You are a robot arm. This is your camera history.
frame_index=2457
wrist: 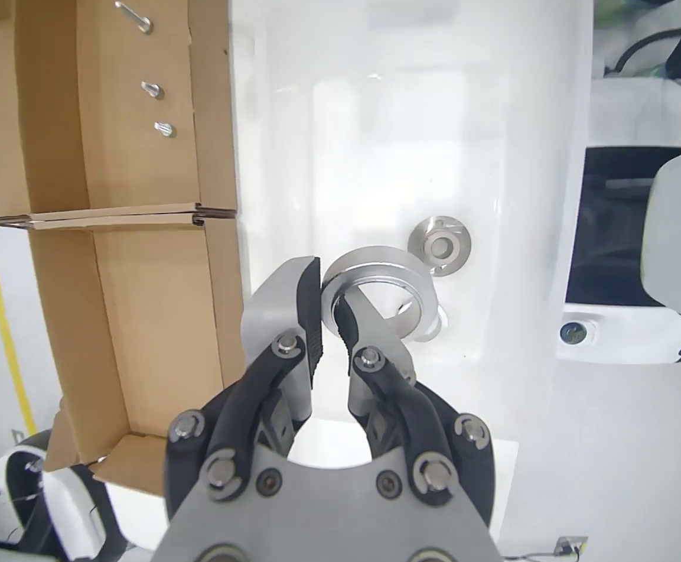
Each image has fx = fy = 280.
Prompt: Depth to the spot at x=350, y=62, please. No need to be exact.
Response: 0.25 m

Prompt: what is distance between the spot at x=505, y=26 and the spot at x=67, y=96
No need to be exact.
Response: 0.46 m

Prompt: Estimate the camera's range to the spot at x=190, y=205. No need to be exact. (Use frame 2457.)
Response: 0.23 m

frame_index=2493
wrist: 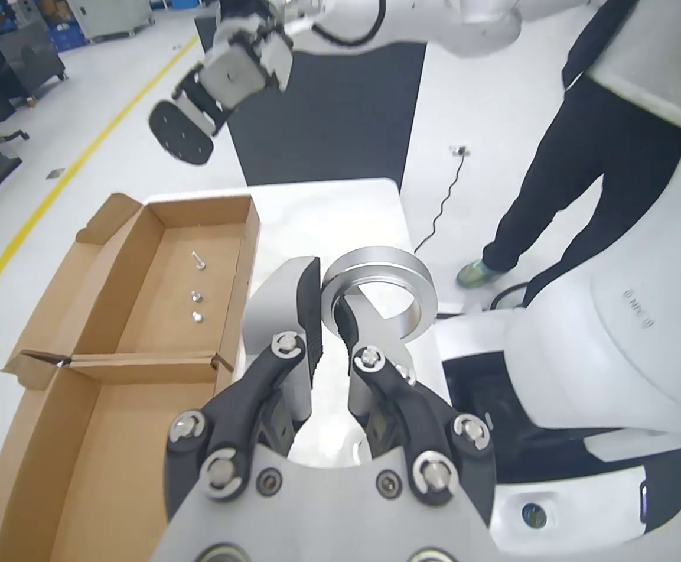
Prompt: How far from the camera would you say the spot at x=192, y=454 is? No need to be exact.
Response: 0.06 m

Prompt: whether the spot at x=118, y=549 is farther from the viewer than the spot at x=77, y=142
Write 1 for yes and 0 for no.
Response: 0

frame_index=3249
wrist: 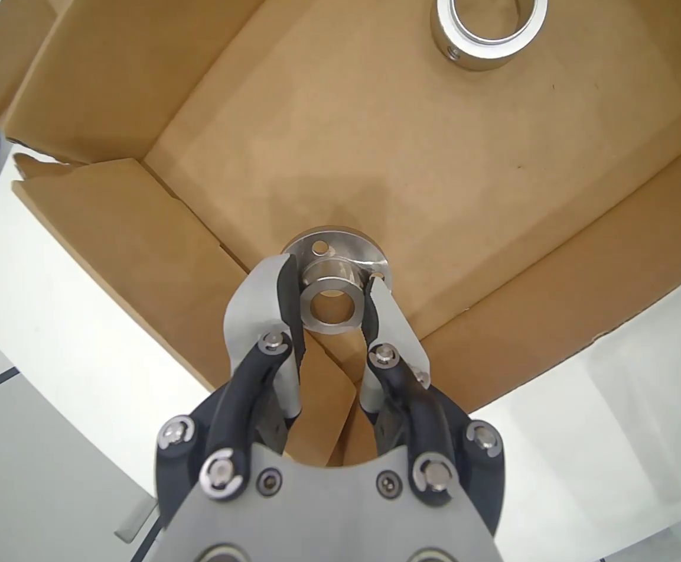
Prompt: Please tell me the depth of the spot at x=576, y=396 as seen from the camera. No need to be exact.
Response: 0.18 m

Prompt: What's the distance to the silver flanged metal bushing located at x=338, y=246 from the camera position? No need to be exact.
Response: 0.12 m

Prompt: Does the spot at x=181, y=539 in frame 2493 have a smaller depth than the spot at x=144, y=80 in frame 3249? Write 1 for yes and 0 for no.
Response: 1

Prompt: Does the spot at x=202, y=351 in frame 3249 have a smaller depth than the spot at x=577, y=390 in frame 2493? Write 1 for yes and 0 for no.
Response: 1

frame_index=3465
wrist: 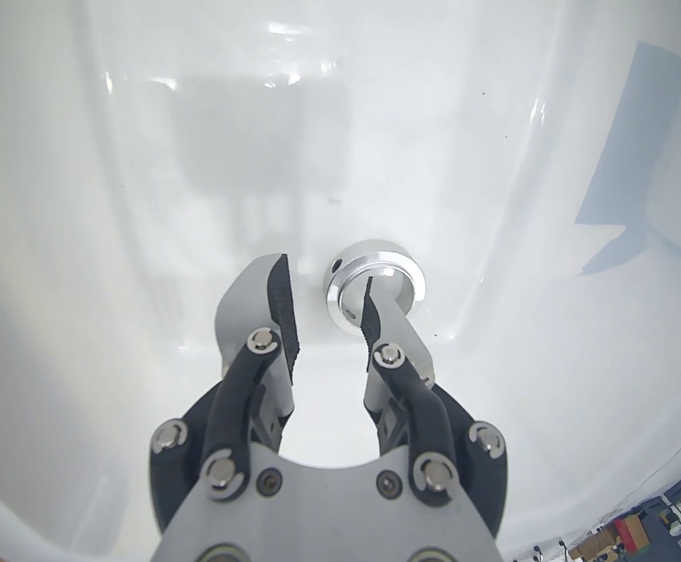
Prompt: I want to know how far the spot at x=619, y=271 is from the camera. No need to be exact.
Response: 0.18 m

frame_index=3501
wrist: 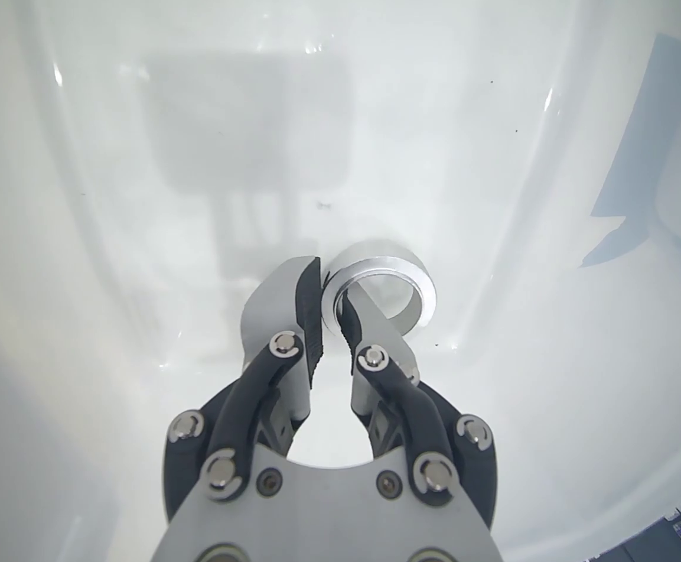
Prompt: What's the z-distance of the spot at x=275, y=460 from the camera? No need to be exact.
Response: 0.06 m

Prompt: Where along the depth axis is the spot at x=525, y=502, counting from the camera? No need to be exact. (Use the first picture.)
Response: 1.04 m

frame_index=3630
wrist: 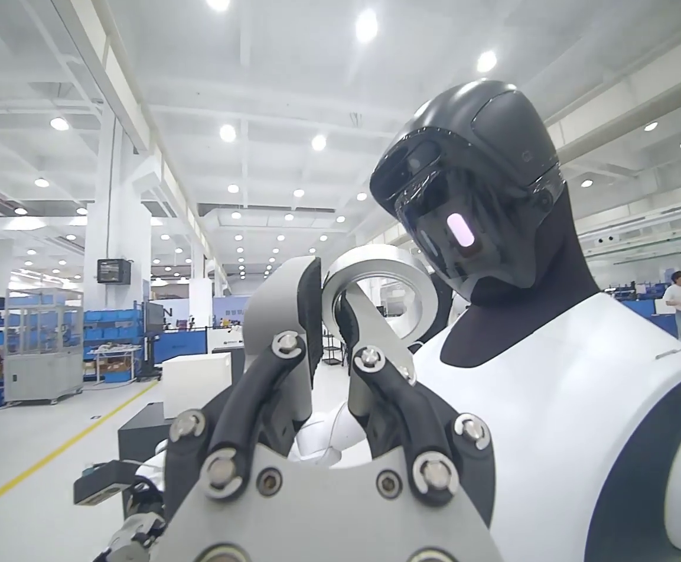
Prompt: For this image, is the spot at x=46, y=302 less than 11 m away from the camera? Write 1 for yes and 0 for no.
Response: 1

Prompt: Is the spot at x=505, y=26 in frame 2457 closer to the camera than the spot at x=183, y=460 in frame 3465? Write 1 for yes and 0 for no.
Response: 0

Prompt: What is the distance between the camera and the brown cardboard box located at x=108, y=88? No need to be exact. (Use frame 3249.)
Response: 0.13 m

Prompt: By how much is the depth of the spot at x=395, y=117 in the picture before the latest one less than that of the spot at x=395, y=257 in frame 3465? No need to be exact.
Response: 0.03 m

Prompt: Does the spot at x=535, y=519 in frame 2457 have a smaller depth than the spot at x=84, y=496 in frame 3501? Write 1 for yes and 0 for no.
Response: 0

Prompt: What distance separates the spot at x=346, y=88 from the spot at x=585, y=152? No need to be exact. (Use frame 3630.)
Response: 5.47 m

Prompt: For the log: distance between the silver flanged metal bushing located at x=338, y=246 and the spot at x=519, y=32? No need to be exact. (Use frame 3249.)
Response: 0.13 m

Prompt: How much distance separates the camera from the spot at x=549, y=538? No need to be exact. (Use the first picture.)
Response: 1.06 m

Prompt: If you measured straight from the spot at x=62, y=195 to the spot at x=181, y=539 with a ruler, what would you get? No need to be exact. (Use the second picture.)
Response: 2.69 m

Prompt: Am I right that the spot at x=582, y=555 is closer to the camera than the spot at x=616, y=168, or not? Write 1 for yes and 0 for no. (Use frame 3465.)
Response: 0

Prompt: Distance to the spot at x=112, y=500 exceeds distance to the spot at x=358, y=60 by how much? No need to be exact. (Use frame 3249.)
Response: 0.30 m

